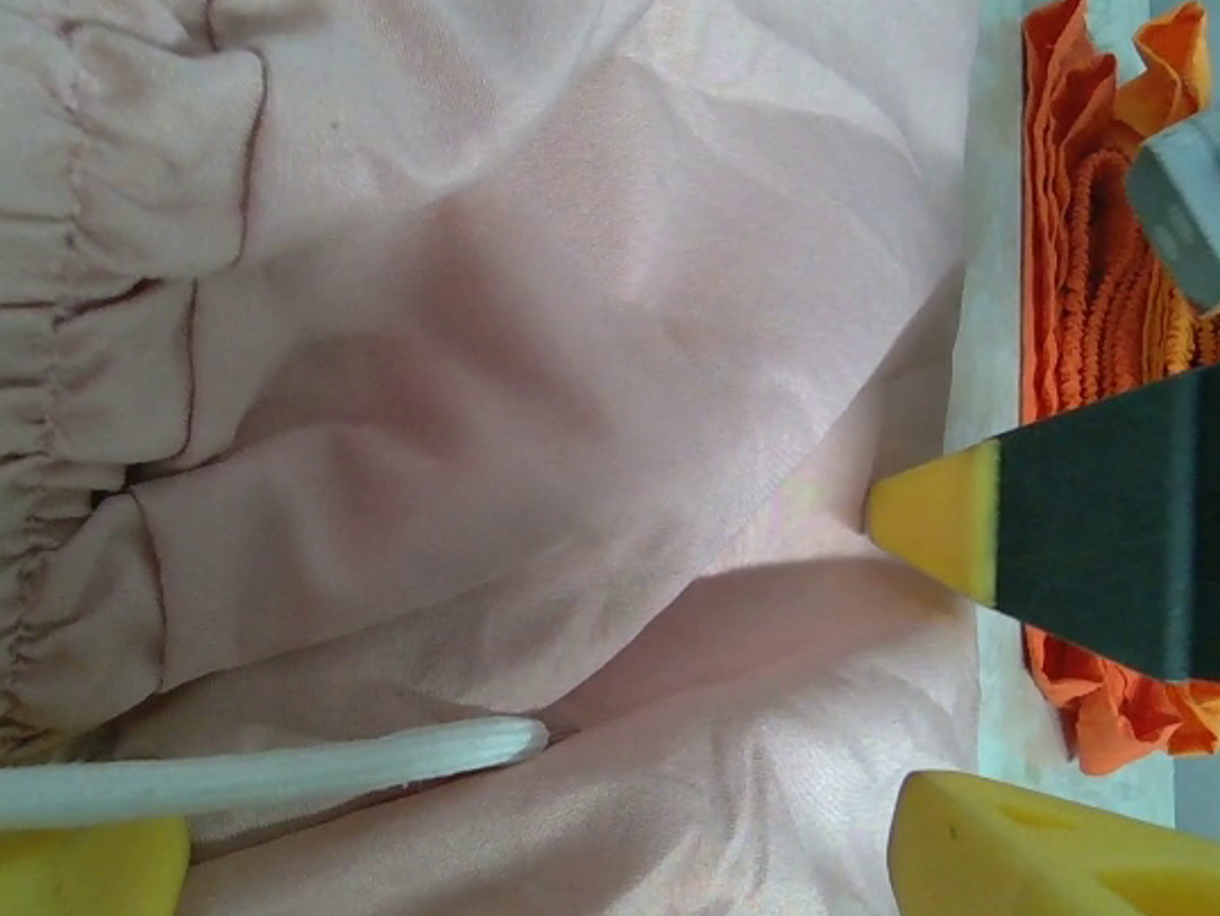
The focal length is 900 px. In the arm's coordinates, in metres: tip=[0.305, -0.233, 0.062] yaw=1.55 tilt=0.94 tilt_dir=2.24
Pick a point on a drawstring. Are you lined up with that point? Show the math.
Drawstring: pixel (273, 778)
Going straight down, the gripper lands at: (421, 780)
Error right in the image ≈ -0.019 m
Error up in the image ≈ 0.004 m
Image right, in the arm's axes = (cos(yaw), sin(yaw)) = (cos(1.55), sin(1.55)) = (0.021, 1.000)
Image up, in the arm's axes = (-sin(yaw), cos(yaw)) = (-1.000, 0.021)
Move = error right × image right + error up × image up = -0.019 × (0.021, 1.000) + 0.004 × (-1.000, 0.021) = (-0.004, -0.019) m
Goal = tip + move = (0.305, -0.233) + (-0.004, -0.019) = (0.301, -0.252) m
Length of the move = √((-0.004)² + (-0.019)²) = 0.019 m
Lined up (within 0.02 m)? 0.019 < 0.02, so yes
